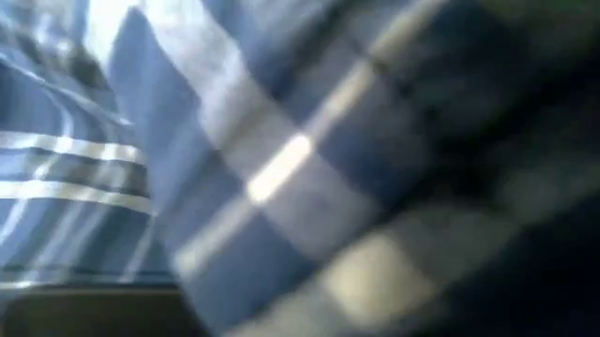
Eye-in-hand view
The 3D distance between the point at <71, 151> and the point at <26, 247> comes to 37 millimeters.
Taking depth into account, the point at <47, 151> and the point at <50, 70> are 32 millimeters apart.
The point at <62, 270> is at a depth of 101 millimeters.
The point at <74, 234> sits 102 millimeters from the camera.
